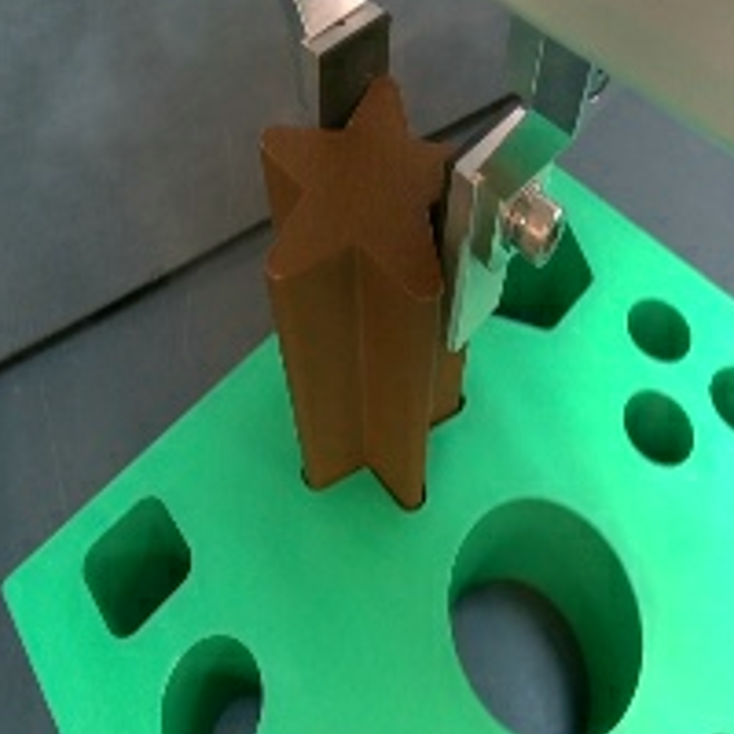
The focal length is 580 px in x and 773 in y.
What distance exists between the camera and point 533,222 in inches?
4.19

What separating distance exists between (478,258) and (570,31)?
5.0 cm

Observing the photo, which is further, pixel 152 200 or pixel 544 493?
pixel 152 200

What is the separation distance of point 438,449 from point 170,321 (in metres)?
0.16

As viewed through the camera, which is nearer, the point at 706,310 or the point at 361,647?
the point at 361,647

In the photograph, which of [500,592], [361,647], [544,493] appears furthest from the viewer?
[500,592]

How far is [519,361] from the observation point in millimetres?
204

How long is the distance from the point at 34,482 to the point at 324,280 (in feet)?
0.62

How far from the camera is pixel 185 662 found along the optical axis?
0.536 ft

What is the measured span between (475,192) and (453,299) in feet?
0.07

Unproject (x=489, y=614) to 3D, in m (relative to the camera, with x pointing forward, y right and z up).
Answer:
(0.207, 0.044, -0.067)

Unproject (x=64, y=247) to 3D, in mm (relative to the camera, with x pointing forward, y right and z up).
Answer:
(271, -144, 43)

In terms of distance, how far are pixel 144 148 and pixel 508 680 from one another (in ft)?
0.79

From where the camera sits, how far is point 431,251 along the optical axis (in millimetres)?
117

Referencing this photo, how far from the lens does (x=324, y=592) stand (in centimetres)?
16.8

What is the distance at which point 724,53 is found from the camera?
0.06 metres

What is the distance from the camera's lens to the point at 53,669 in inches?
6.28

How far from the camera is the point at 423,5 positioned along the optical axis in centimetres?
32.5

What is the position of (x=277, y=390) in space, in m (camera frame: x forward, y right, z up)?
(0.201, -0.031, -0.006)

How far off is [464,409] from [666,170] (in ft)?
0.69

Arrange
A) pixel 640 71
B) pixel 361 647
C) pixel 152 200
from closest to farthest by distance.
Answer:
1. pixel 640 71
2. pixel 361 647
3. pixel 152 200

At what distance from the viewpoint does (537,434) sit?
0.19 m

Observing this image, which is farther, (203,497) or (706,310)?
(706,310)
